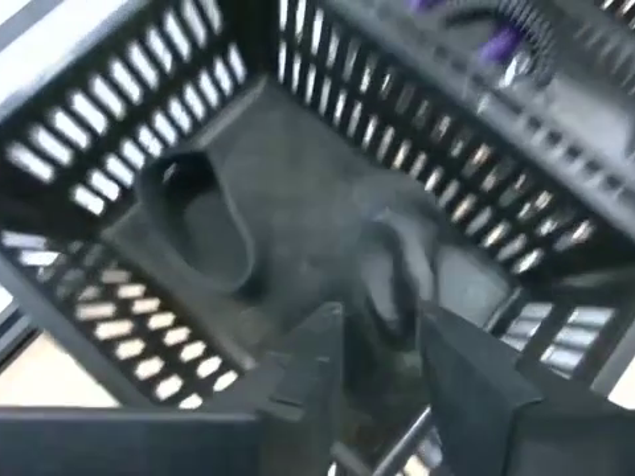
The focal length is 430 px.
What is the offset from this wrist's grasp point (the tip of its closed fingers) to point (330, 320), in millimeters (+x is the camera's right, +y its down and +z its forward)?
(-14, -2, -15)

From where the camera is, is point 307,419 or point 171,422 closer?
point 171,422

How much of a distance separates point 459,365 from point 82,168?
0.228m

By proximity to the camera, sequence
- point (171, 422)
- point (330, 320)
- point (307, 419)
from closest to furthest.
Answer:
point (171, 422) < point (307, 419) < point (330, 320)

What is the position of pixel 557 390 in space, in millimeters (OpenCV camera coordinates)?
(35, 23, 60)

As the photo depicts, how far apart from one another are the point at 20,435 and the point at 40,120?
20.3 centimetres

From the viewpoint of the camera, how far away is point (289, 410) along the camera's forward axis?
0.183 feet

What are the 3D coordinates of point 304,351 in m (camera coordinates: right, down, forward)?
(-0.002, 0.020, 0.076)

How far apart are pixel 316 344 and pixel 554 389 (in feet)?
0.131

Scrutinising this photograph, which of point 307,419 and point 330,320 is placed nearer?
point 307,419

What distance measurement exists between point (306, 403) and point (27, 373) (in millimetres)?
293

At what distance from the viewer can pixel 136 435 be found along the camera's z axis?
0.118 ft

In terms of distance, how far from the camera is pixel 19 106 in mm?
189

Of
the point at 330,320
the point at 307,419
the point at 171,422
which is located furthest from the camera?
the point at 330,320

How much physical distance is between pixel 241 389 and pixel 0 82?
0.371 m

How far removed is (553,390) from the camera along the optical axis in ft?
0.198

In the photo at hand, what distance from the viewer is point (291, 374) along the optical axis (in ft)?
0.221

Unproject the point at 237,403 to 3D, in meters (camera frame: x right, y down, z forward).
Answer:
(-0.011, 0.023, 0.058)

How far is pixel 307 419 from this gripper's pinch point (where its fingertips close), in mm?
56

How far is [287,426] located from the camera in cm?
4.6

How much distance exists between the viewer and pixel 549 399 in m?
0.058

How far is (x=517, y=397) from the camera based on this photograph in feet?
0.195

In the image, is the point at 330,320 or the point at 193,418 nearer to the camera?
the point at 193,418

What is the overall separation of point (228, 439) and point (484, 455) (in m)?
0.050

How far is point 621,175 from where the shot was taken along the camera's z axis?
0.543 feet
